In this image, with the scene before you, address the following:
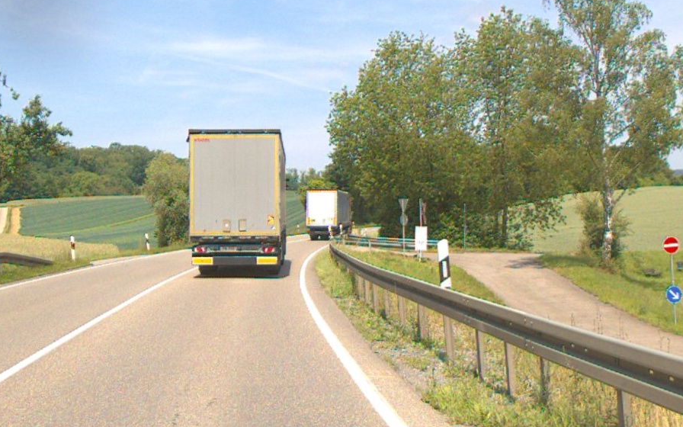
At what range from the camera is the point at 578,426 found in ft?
29.1

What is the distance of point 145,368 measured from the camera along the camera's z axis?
13.2 meters

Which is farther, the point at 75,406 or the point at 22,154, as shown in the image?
the point at 22,154

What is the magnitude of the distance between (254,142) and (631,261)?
162 feet

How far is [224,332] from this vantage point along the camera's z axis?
1753 cm

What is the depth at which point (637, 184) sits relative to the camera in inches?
2492

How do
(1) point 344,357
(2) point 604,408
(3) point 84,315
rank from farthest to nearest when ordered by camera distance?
(3) point 84,315 > (1) point 344,357 > (2) point 604,408

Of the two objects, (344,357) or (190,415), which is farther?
(344,357)

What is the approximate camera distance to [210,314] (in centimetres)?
2066

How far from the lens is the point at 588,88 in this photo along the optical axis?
204 feet

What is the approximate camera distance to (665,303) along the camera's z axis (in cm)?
5343

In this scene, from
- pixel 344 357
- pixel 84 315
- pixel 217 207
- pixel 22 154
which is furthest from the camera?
pixel 22 154

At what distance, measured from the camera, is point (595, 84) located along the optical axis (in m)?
62.9

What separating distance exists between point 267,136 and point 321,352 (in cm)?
1902

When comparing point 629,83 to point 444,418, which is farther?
point 629,83

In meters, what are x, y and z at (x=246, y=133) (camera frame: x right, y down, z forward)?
(-2.59, -2.07, 33.42)

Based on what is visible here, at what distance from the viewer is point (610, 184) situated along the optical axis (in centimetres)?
6368

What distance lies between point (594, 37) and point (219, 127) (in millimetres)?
33258

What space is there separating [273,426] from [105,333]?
8.39m

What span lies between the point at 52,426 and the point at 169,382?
2699mm

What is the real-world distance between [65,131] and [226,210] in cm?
3155

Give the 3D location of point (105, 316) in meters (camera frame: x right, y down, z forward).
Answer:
(-3.93, 1.64, 20.26)

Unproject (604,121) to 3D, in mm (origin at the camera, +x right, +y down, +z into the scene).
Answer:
(13246, -4406, 63387)
